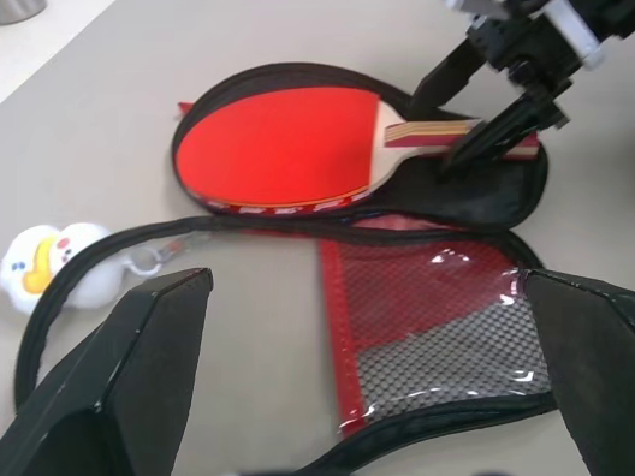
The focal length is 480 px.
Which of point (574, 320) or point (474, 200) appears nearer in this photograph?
point (574, 320)

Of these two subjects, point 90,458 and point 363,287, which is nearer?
point 90,458

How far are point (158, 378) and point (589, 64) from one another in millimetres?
249

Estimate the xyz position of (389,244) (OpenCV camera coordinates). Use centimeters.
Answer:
(4.1, 0.4, 26.9)

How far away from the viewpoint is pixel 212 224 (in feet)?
0.957

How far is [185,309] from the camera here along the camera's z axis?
0.088 metres

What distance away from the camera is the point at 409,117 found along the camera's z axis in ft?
1.088

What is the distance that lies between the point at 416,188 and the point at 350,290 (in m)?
0.084

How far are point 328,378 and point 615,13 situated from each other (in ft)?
0.743

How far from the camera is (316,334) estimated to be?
0.241 metres

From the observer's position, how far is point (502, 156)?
0.285 metres

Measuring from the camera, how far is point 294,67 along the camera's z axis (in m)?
0.384

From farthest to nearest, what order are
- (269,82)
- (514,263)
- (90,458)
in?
1. (269,82)
2. (514,263)
3. (90,458)

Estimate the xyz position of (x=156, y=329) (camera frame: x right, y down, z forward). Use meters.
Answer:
(-0.025, 0.014, 0.073)

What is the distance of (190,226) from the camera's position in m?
0.289

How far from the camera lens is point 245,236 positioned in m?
0.291

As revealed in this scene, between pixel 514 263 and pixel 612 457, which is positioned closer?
pixel 612 457

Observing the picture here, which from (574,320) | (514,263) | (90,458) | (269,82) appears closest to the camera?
(90,458)

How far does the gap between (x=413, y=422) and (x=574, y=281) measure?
5.01 inches

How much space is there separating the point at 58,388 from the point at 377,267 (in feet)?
0.691

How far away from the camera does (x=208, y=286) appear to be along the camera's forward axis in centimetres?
10.4

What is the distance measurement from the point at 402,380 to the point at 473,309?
54 millimetres

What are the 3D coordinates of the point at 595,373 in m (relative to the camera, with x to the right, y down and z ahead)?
(0.045, 0.022, 0.074)
